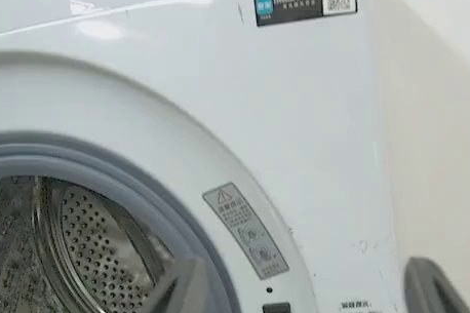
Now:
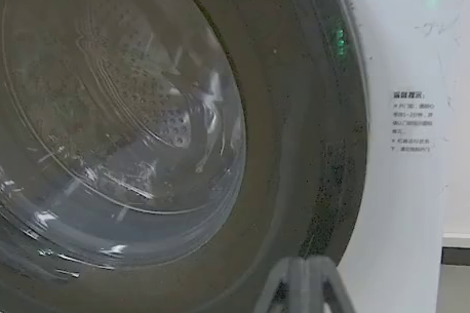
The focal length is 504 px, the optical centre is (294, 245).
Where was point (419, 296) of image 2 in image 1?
out of view
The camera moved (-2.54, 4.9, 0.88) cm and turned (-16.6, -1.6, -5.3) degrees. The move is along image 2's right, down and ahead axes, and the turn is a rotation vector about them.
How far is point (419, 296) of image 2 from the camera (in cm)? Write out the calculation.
Same point in image 1: out of view, so can't triangulate
Depth by eye ~ 45.4 cm
